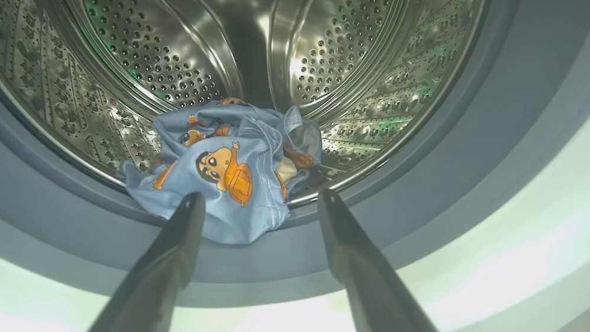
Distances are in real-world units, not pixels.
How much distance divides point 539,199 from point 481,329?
0.120 meters

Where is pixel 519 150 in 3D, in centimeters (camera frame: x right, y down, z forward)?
(10.1, -0.7, 13.5)

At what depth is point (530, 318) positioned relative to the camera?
0.221 m

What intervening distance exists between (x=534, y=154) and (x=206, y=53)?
16.99 inches

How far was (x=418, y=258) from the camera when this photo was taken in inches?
7.05

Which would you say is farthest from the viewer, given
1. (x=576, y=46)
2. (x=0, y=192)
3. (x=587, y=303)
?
(x=587, y=303)

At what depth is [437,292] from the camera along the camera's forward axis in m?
0.210

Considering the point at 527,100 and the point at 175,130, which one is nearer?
the point at 527,100

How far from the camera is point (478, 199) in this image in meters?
0.151

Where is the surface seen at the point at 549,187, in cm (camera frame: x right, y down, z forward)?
(13.7, 1.2, 16.1)

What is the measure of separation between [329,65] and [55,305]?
429 mm

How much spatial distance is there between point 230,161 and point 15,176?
139mm

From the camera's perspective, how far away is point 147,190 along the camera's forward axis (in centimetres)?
19.9

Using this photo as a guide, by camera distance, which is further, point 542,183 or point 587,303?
point 587,303

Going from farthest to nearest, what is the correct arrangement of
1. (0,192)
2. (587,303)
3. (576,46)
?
(587,303) > (0,192) > (576,46)

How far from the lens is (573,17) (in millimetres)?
109

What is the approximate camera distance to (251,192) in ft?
0.694

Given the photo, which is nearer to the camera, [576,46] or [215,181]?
[576,46]

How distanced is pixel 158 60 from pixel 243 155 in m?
0.322

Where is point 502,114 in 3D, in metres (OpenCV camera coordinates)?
(0.097, -0.024, 0.141)

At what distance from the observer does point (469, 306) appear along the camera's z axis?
20.9 cm

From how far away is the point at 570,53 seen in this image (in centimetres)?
11.2

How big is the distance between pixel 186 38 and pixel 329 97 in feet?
0.793
